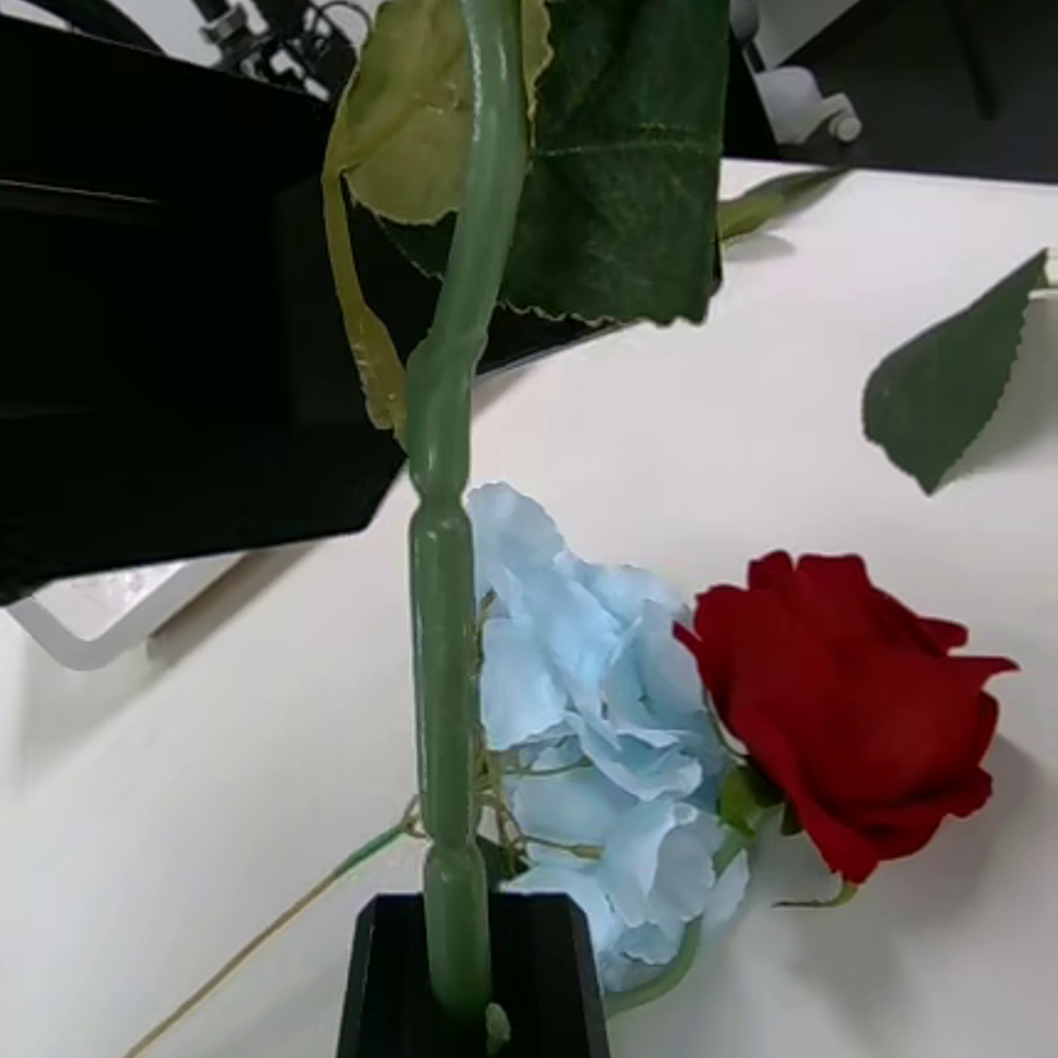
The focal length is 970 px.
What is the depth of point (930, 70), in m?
2.139
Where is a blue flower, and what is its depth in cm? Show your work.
Pixel: (588, 709)
Endpoints: (572, 554), (650, 981)
Size in pixels = sqrt((650 - 572)**2 + (981 - 554)**2) = 434 px
True size ~ 12.8 cm
Depth = focal length * true size / size in pixels = 970 * 12.8 / 434 = 28.6 cm
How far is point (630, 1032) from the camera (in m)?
0.272
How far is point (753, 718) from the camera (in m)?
0.259
